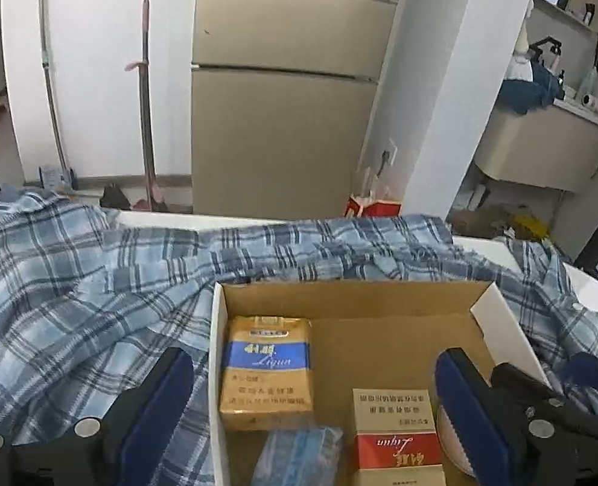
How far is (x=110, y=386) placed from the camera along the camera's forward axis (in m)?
0.223

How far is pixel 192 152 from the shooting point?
104.3cm

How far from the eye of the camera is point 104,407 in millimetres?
211

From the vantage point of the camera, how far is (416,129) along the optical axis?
126.8cm

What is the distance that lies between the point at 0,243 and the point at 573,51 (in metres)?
2.289

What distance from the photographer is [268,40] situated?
2.814 feet

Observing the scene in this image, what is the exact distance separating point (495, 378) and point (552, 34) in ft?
6.493

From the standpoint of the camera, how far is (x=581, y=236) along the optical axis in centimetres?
166.9

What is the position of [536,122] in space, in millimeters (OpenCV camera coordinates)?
(902, -470, 1153)

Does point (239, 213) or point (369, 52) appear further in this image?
point (239, 213)

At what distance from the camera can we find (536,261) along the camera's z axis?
39.5 centimetres

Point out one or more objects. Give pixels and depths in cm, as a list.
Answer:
- blue tissue packet (293, 485): 16.9 cm
- blue-and-gold pack (267, 374): 21.5 cm
- red-and-gold pack (396, 455): 19.3 cm
- open cardboard box (218, 388): 20.4 cm
- blue plaid shirt (43, 303): 24.3 cm

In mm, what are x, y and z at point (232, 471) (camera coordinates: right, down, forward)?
(-42, 137, 191)

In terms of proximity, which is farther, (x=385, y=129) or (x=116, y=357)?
(x=385, y=129)

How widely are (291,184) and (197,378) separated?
0.968 m

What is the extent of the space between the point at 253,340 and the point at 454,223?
1.756 metres

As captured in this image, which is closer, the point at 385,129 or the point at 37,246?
the point at 37,246

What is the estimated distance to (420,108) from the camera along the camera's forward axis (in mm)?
1230
